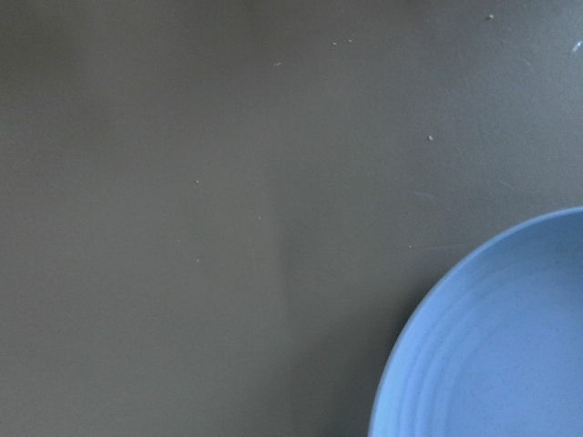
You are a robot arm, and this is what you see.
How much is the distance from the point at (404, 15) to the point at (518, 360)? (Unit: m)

around 0.190 m

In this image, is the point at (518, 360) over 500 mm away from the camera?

no

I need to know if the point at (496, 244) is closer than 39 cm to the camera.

yes

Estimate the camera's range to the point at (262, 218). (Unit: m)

around 0.215 m

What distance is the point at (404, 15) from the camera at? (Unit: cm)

around 22.7 cm

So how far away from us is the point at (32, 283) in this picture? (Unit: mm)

around 206 mm

